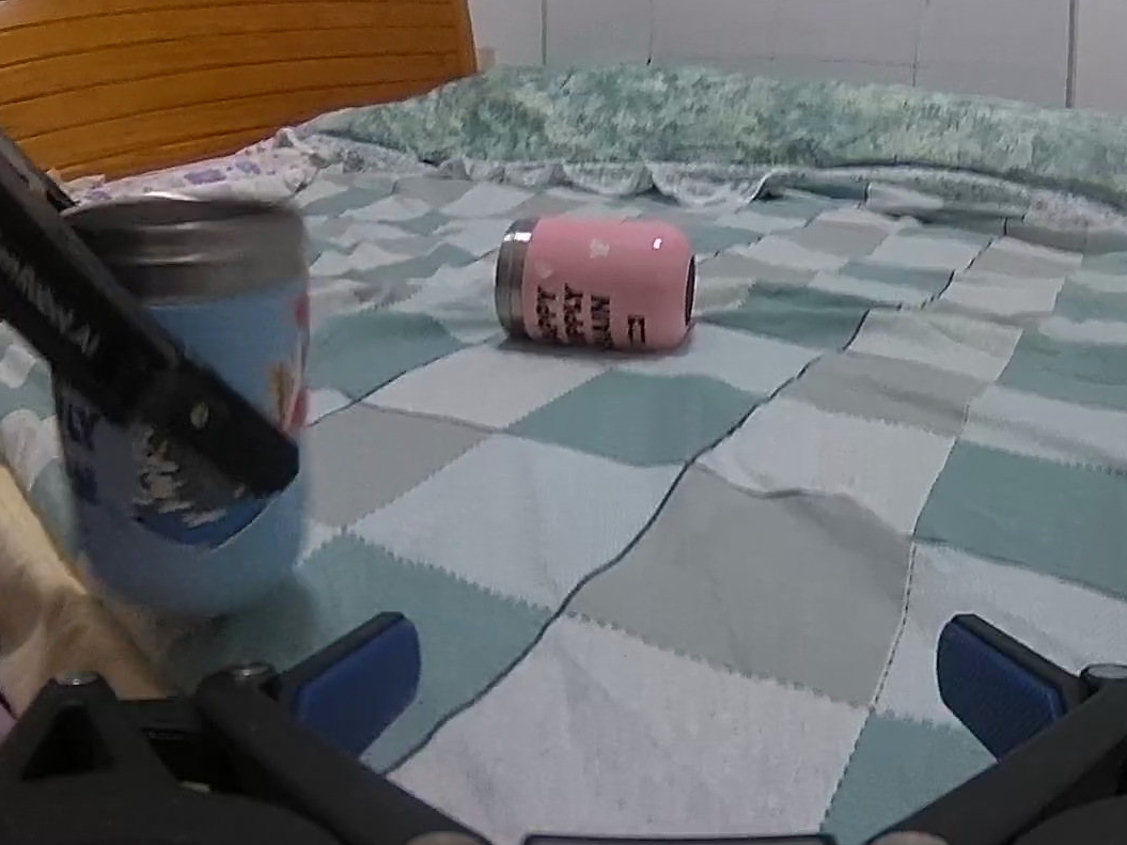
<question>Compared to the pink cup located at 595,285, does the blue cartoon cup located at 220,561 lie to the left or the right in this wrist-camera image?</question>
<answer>left</answer>
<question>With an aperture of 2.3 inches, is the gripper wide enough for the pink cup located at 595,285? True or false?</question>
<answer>False.</answer>
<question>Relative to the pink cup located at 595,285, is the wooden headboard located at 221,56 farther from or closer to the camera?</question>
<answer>farther</answer>
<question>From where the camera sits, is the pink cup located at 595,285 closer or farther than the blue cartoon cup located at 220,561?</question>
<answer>farther</answer>
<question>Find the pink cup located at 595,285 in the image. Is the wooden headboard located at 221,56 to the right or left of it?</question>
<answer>left</answer>
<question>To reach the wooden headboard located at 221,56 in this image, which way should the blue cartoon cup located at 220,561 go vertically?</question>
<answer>up</answer>
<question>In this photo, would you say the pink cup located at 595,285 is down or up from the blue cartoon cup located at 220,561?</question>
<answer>up</answer>
